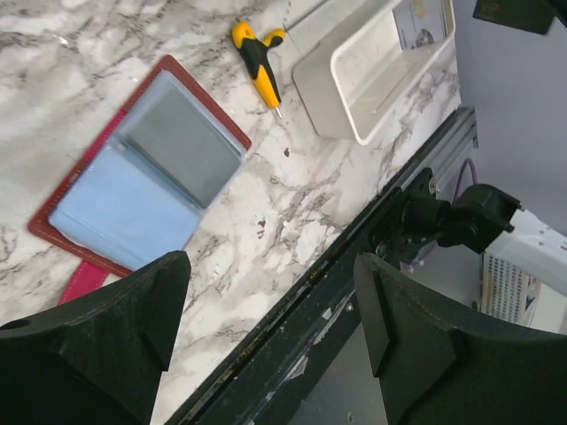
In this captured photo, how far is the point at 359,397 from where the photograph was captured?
55.1 cm

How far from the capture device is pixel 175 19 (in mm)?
264

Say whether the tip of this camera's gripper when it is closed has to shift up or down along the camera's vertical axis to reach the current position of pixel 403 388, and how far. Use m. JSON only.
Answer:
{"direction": "down", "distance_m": 0.027}

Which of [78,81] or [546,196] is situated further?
[546,196]

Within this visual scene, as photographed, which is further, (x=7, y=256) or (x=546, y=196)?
(x=546, y=196)

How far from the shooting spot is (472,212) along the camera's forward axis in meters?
0.448

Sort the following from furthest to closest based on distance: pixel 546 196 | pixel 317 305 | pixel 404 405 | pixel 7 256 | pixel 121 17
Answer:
pixel 546 196 → pixel 317 305 → pixel 121 17 → pixel 7 256 → pixel 404 405

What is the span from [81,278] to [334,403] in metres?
0.406

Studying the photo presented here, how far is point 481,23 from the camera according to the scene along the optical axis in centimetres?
58.9

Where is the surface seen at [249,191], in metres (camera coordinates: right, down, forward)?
(-0.036, -0.025, 0.340)

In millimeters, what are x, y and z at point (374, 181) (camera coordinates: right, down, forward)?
(124, -51, 493)

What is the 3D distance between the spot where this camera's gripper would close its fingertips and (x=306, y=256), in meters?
0.269

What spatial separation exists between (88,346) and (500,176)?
0.839 m

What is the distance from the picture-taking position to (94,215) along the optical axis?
0.235m

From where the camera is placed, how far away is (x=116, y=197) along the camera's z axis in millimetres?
244

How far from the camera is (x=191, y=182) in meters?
0.281

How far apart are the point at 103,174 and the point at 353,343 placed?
419 millimetres

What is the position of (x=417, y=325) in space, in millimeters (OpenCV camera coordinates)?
(32, 26, 83)

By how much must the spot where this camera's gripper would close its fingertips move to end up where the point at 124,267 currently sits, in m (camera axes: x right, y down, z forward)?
(-0.116, 0.020, 0.112)

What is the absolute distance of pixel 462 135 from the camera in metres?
0.674

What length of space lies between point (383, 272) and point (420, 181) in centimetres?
50.3

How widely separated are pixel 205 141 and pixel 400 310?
0.751ft

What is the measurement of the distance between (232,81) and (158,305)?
9.62 inches

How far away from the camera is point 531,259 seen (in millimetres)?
429

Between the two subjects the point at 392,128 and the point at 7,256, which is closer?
the point at 7,256

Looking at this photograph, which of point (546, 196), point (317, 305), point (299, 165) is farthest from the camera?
point (546, 196)

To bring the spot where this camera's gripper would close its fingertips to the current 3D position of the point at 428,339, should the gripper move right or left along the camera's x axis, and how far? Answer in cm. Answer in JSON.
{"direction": "right", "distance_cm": 3.8}
